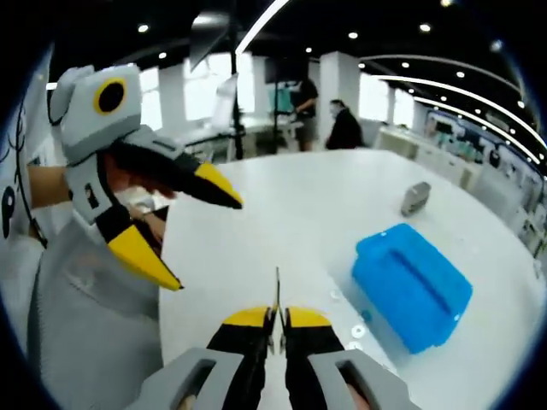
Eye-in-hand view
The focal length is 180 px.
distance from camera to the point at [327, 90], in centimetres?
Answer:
295.4
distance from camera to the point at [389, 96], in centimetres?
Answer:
362.8
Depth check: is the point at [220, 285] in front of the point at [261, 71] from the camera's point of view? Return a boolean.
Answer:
True
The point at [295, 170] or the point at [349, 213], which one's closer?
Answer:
point at [349, 213]
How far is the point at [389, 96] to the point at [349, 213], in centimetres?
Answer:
573.6
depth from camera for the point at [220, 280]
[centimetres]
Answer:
23.0
